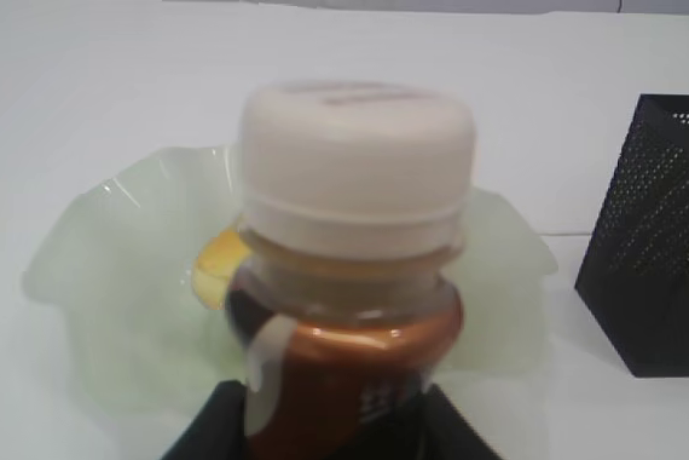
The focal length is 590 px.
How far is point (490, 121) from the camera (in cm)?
53.9
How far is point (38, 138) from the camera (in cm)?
46.3
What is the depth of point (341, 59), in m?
0.671
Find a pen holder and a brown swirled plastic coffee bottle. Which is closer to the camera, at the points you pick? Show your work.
Pen holder: pixel (640, 279), depth ≈ 27.9 cm
Brown swirled plastic coffee bottle: pixel (329, 372), depth ≈ 7.8 cm
Comparison: 7.8 < 27.9
Answer: brown swirled plastic coffee bottle
